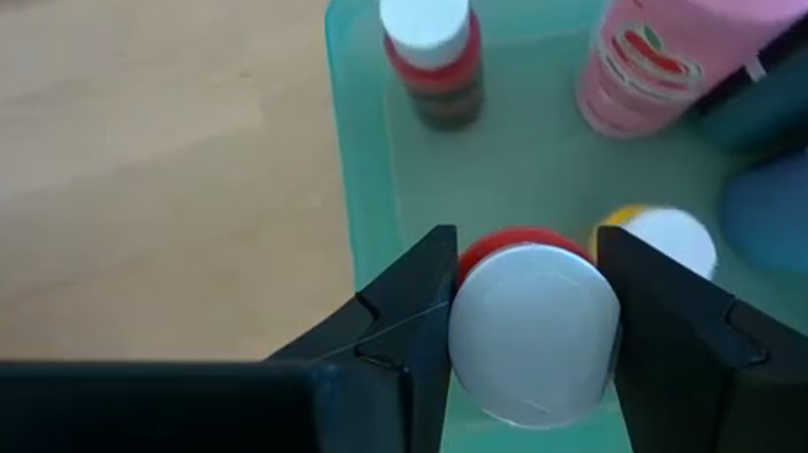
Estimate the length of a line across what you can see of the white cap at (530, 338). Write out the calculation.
Physical span ≈ 2.7 cm
Edges: (518, 426), (544, 245)
Span in pixels = √((544 − 518)² + (426 − 245)²) = 183 px
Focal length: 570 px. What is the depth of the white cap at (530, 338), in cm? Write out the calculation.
Depth = focal length × physical span ÷ span in pixels = 570 × 2.7 ÷ 183 = 8.4 cm
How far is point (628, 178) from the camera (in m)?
0.262
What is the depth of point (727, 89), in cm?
21.6
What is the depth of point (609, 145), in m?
0.265
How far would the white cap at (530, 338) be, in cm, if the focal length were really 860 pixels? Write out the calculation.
Depth = focal length × physical span ÷ span in pixels = 860 × 2.7 ÷ 183 = 12.7 cm
